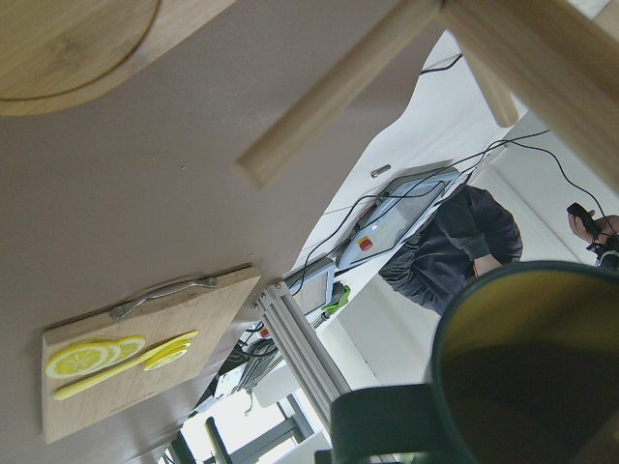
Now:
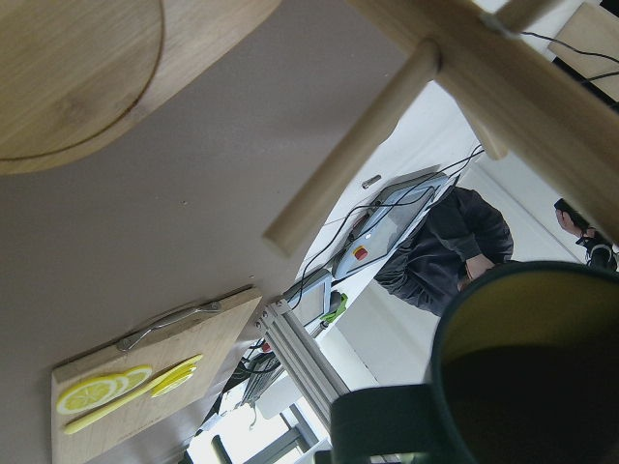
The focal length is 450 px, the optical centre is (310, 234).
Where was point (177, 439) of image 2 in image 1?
[171, 417]
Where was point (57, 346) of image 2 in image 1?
[49, 307]
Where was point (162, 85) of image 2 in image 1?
[162, 34]
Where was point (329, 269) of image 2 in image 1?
[333, 258]
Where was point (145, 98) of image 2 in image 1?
[144, 46]
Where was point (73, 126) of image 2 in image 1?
[67, 69]
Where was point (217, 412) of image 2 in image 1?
[212, 394]
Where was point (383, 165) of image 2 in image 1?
[394, 155]
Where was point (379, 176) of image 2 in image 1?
[389, 166]
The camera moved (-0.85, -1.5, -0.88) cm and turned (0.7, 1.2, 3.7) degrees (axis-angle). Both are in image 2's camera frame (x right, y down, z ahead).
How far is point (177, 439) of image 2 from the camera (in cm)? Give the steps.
Same point in image 1: (171, 417)
Lens distortion: small
Without the rotation = (171, 417) rotated by (-0.7, -1.2, -3.7) degrees = (172, 434)
Shift in x = 172 - 177 = -5 px, too small to triangulate
Depth by eye ≈ 100.3 cm
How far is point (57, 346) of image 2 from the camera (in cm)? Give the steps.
Same point in image 1: (49, 307)
Lens distortion: small
Without the rotation = (49, 307) rotated by (-0.7, -1.2, -3.7) degrees = (41, 331)
Shift in x = 41 - 57 = -16 px
Pixels from centre = 41 - 310 = -269 px
Depth = (focal length · move right - pixels from centre · move ahead) / shift = (450 · (-0.85) - (-269) · (-0.88)) / (-16) = (-382.5 - 236.72) / (-16) = -619.22 / (-16) = 38.7 cm
